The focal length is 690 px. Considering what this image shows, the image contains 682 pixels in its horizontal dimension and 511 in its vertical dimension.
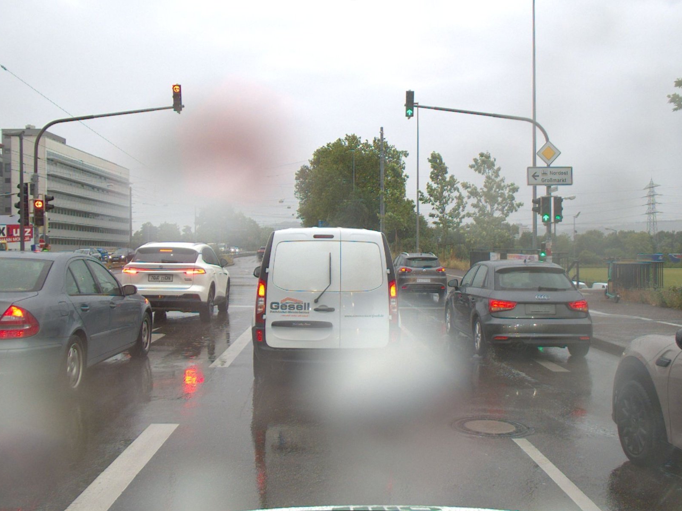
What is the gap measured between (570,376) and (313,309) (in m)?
4.13

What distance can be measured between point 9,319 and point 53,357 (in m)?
0.57

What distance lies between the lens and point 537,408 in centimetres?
968

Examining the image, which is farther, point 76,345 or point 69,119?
point 69,119

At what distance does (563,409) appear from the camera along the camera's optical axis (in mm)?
9708

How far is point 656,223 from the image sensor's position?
22.2 metres

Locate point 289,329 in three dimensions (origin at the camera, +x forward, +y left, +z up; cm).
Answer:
(759, 57, -78)

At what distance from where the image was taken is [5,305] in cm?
607

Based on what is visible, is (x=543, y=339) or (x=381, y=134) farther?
(x=381, y=134)

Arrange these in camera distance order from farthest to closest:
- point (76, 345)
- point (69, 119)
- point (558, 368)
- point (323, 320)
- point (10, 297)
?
point (69, 119)
point (558, 368)
point (323, 320)
point (76, 345)
point (10, 297)

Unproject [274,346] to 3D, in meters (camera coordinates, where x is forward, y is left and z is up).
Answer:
(7.62, 0.73, -0.96)

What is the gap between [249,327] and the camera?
764cm

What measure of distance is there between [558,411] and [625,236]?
14494 millimetres

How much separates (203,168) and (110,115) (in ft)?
33.4

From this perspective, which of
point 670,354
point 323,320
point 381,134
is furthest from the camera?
point 381,134

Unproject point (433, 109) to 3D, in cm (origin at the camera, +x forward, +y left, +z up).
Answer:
(2305, -312, 469)

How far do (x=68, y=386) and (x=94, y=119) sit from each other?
59.8 feet

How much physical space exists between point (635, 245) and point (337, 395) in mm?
17864

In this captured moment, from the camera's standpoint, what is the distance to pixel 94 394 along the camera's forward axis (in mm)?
6302

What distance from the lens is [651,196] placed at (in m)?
22.2

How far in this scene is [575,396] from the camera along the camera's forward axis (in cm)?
960

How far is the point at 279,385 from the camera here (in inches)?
296

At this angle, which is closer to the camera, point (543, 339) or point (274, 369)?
point (274, 369)
